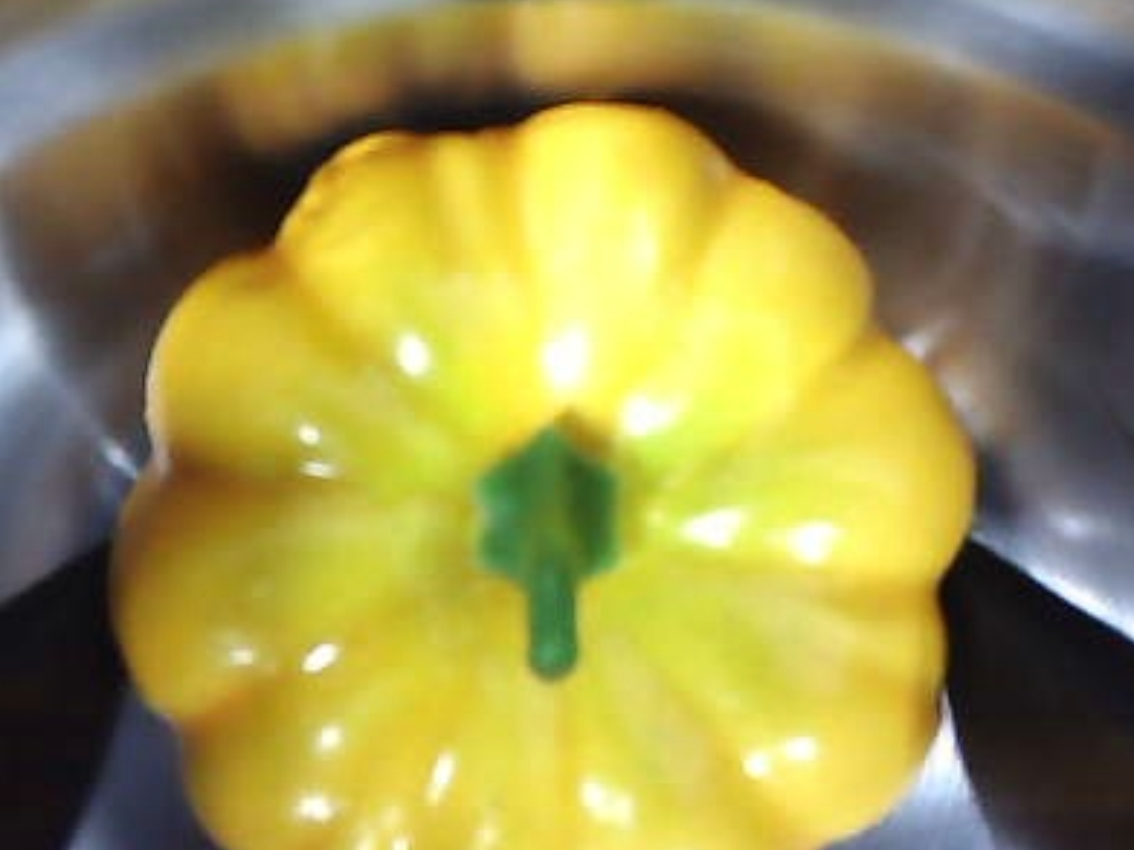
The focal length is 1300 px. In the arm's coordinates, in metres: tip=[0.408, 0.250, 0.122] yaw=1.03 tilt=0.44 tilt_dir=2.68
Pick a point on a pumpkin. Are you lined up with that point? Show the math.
Pumpkin: at (543, 529)
Spot straight below the gripper: (541, 582)
Gap right in the image ≈ 0.000 m
Gap up in the image ≈ 0.008 m
Image right, in the arm's axes = (cos(yaw), sin(yaw)) = (cos(1.03), sin(1.03)) = (0.515, 0.857)
Image up, in the arm's axes = (-sin(yaw), cos(yaw)) = (-0.857, 0.515)
Move = gap right * image right + gap up * image up = 0.000 * (0.515, 0.857) + 0.008 * (-0.857, 0.515) = (-0.007, 0.004) m
Target = tip + move = (0.408, 0.250) + (-0.007, 0.004) = (0.401, 0.254) m
Distance to move = sqrt((-0.007)^2 + 0.004^2) = 0.008 m
Lined up (within 0.02 m)? 0.008 < 0.02, so yes
